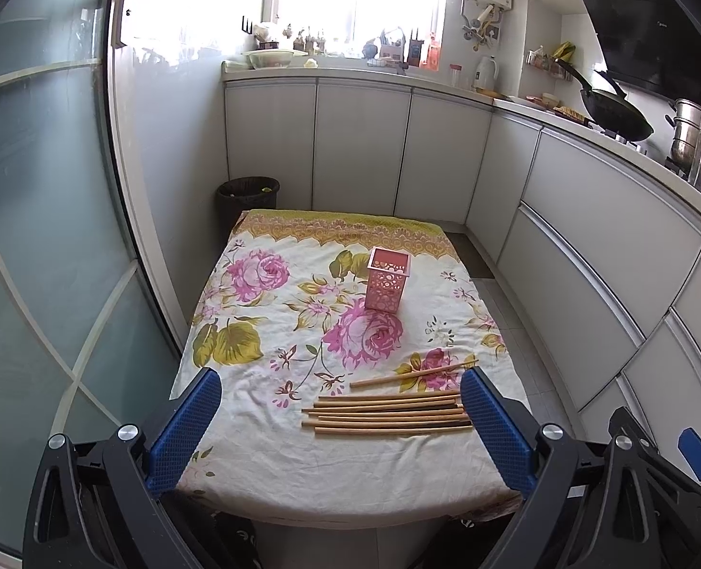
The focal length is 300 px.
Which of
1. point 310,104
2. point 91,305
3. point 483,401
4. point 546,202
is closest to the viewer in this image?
point 483,401

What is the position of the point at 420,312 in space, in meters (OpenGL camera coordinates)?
(0.145, -0.058, -0.597)

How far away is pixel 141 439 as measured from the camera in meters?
0.061

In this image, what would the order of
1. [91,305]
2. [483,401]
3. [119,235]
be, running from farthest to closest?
[119,235] → [91,305] → [483,401]

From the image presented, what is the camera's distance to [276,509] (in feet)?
0.929

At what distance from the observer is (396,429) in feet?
1.274

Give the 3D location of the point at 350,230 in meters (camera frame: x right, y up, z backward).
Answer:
(-0.001, 0.150, -0.814)

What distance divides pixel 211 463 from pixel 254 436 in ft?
0.250

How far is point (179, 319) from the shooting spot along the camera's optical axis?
23.84 inches

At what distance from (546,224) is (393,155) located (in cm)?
73.3

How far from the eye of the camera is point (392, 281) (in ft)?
1.781

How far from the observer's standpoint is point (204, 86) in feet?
2.599

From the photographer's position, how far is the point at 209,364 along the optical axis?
0.433 metres

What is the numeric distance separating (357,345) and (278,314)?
0.163 metres

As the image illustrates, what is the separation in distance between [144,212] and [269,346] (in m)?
0.344

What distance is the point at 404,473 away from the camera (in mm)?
336

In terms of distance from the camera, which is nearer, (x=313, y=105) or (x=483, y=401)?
(x=483, y=401)

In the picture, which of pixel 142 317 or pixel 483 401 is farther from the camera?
pixel 142 317

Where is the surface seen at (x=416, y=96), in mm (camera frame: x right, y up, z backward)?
(290, 815, -1069)

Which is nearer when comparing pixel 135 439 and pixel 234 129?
pixel 135 439

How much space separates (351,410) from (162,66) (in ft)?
3.012

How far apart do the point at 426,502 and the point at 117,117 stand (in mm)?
714

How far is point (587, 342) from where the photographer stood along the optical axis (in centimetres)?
64.7
